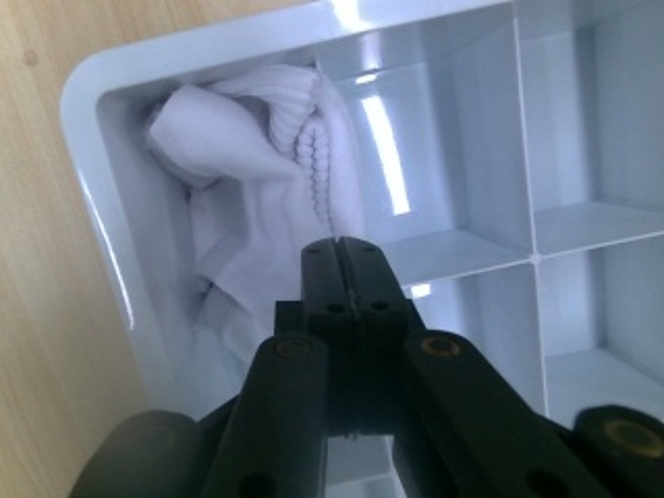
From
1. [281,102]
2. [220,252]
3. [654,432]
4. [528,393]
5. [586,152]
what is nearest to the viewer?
[654,432]

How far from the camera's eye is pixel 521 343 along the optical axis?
0.577 ft

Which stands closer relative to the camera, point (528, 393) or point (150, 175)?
point (150, 175)

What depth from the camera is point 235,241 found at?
15.4cm

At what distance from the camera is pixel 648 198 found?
0.181 meters

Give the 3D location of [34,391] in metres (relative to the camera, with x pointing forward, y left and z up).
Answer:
(0.207, 0.144, -0.069)

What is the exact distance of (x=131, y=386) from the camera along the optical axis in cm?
21.2

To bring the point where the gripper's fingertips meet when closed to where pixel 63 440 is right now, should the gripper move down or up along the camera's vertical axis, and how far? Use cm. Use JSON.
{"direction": "down", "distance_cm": 9.0}

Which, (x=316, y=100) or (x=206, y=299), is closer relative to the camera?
(x=316, y=100)

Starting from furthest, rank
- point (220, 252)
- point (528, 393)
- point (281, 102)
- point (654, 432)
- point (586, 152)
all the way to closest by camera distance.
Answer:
point (586, 152) > point (528, 393) > point (220, 252) > point (281, 102) > point (654, 432)

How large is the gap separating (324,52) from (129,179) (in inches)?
2.44

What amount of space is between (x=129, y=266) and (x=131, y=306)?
1.1cm

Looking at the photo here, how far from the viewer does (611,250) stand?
0.208m

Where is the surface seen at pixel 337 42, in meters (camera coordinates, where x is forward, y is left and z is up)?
(0.111, -0.001, 0.051)

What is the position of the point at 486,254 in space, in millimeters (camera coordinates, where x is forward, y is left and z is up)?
(164, -54, -2)

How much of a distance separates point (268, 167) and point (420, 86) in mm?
87

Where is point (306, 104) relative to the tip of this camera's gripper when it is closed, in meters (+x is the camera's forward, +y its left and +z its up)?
(0.011, 0.007, 0.046)

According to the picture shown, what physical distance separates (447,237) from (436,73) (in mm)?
67

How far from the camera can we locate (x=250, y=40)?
0.339ft

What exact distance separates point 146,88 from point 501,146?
0.375 ft

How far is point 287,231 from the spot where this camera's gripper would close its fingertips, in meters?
0.035

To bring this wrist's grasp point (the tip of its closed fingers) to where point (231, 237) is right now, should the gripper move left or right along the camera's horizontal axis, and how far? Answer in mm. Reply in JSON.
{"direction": "left", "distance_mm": 36}

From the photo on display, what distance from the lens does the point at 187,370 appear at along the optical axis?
0.433ft

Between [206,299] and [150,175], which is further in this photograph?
[206,299]

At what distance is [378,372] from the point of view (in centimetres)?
8.0

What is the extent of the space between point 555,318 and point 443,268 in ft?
0.315

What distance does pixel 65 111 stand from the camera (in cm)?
10.3
